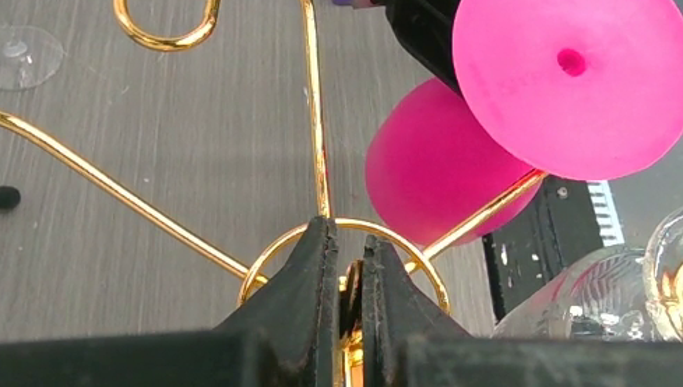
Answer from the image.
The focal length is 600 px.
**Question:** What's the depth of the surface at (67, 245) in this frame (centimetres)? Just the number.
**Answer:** 48.7

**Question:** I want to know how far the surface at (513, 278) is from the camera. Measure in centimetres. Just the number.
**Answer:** 51.8

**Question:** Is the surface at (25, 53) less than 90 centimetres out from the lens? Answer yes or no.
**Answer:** Yes

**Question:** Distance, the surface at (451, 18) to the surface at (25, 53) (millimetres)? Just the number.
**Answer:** 478

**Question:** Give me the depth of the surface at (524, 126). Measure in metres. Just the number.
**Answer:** 0.167

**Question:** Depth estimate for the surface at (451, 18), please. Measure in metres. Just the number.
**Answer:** 0.222

